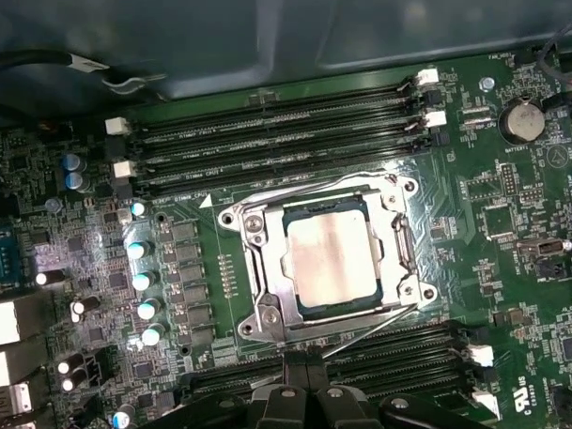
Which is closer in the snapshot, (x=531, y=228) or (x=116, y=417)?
(x=116, y=417)

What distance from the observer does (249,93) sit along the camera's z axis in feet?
0.613

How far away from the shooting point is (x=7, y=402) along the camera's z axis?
159 millimetres

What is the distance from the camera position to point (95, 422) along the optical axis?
0.575 feet

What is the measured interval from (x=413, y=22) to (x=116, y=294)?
0.597ft

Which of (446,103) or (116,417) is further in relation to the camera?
(446,103)

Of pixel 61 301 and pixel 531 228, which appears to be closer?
pixel 61 301

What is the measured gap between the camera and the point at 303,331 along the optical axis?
186mm

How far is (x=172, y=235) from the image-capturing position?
182 mm

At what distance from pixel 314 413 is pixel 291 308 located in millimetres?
70

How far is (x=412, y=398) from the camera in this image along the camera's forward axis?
0.354ft

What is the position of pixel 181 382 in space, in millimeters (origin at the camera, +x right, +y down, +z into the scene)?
(-51, 82, 178)

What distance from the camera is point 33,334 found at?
158mm

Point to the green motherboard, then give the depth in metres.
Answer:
(507, 236), 0.197 metres

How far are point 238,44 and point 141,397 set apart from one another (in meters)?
0.168

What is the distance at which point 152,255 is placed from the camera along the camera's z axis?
18.1cm

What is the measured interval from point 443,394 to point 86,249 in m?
0.189

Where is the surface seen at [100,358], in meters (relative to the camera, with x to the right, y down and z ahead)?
(-0.087, 0.068, 0.172)

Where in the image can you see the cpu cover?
[259, 274]

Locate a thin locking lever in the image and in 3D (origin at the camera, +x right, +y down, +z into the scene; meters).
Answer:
[372, 328], at (0.043, 0.057, 0.187)
